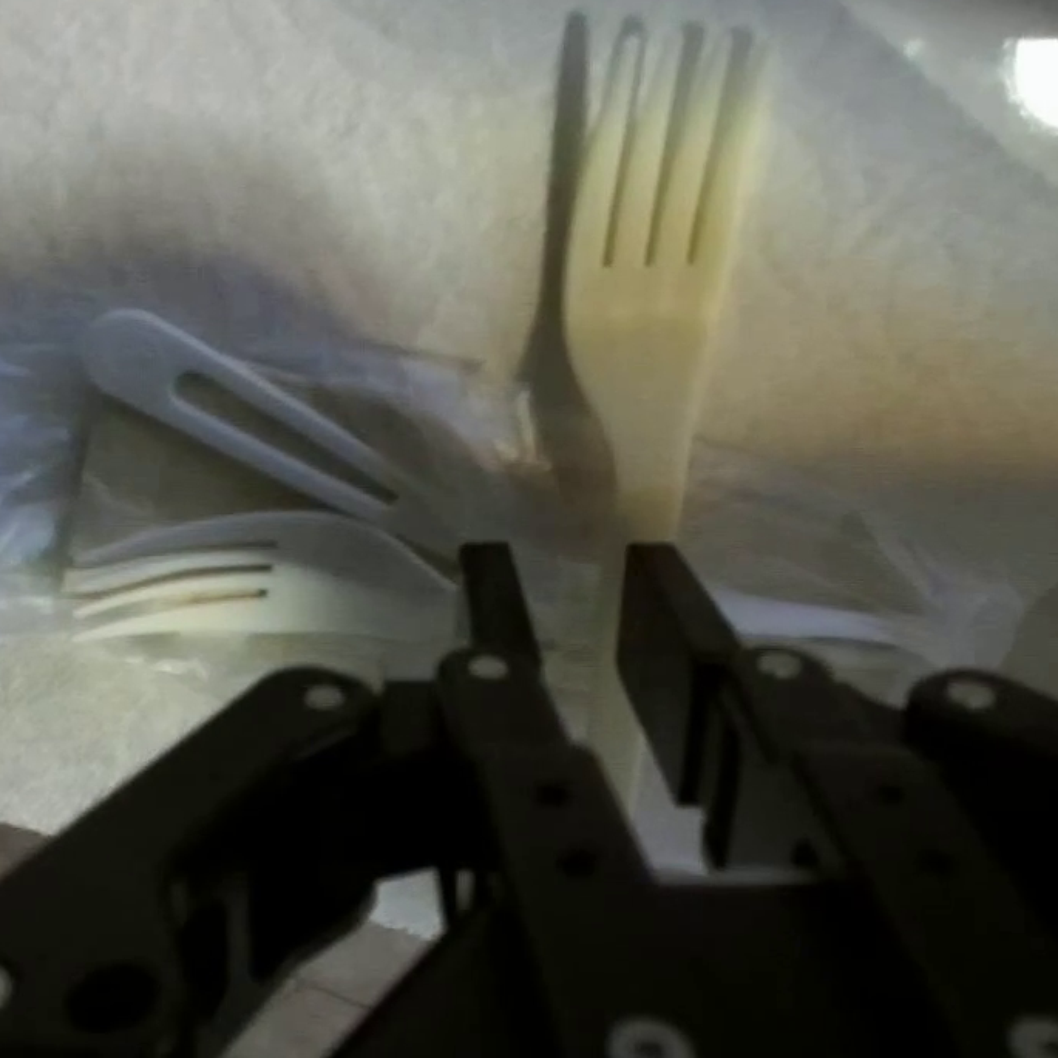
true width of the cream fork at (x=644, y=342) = 2 cm
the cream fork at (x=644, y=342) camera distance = 14 cm
